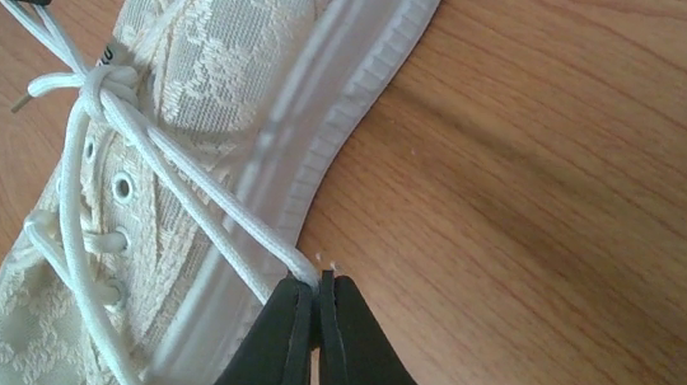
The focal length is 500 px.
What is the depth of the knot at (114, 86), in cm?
12.7
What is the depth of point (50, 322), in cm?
16.2
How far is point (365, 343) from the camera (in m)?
0.065
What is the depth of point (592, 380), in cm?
12.1
